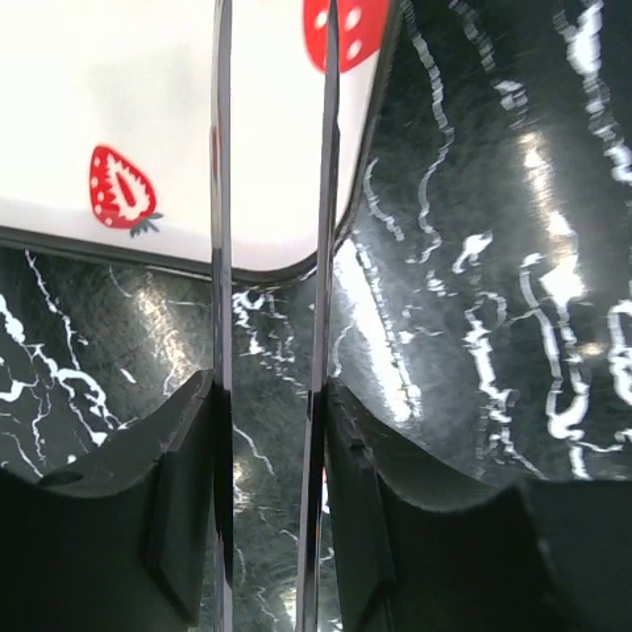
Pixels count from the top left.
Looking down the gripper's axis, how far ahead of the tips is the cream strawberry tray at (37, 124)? 13.4 centimetres
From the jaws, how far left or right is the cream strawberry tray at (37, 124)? Left 10.8 centimetres
